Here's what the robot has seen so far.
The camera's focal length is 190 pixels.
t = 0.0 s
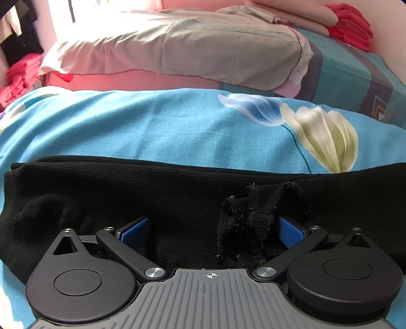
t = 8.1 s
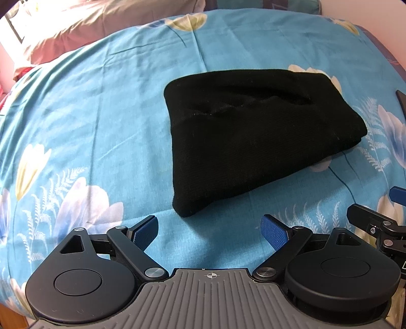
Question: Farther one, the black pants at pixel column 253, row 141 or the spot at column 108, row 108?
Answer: spot at column 108, row 108

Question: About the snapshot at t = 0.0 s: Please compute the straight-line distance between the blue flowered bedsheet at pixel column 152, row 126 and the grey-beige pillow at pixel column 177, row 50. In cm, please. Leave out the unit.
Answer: 44.8

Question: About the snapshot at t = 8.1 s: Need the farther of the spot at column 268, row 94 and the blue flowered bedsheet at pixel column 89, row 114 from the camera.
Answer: blue flowered bedsheet at pixel column 89, row 114

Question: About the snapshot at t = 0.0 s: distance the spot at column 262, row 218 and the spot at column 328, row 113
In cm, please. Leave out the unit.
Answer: 19.3

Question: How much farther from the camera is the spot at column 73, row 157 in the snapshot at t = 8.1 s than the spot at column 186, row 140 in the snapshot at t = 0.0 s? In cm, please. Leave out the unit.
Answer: 6.3

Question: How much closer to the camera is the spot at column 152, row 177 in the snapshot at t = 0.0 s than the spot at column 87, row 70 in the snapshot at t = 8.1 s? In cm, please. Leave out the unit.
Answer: 18.1

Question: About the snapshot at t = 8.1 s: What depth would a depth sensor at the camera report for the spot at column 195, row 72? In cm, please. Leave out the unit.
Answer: 29.5

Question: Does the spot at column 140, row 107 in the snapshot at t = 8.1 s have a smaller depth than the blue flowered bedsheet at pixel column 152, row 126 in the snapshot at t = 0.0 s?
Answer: no

